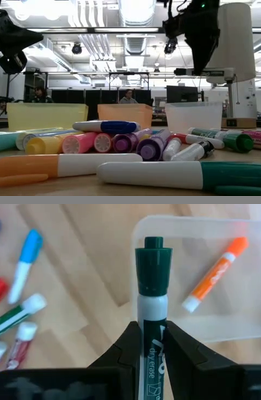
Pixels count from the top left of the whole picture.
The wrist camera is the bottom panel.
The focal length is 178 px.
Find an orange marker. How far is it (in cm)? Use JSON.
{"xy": [214, 274], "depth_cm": 23.6}
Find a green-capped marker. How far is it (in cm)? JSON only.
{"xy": [153, 258], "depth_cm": 8.2}
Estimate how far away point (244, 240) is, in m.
0.243
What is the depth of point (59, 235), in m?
0.203
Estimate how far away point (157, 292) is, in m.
0.088
